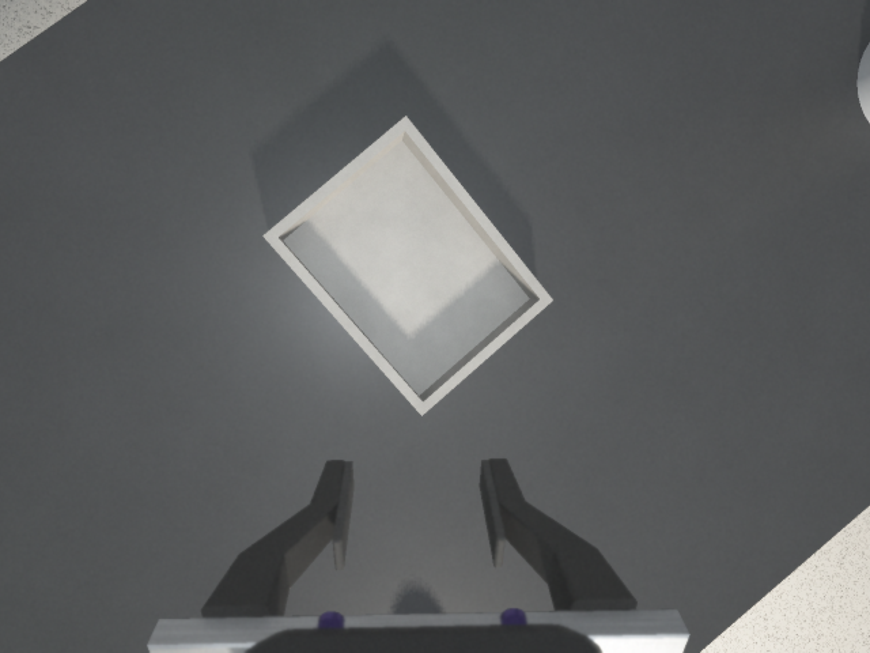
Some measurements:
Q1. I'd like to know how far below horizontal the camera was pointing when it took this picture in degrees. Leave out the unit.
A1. 80

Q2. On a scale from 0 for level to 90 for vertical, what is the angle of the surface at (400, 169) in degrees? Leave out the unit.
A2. 0

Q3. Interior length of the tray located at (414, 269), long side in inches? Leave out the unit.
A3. 5.3

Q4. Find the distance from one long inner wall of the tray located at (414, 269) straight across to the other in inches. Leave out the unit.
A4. 3.9

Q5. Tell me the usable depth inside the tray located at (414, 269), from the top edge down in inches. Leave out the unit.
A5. 0.8

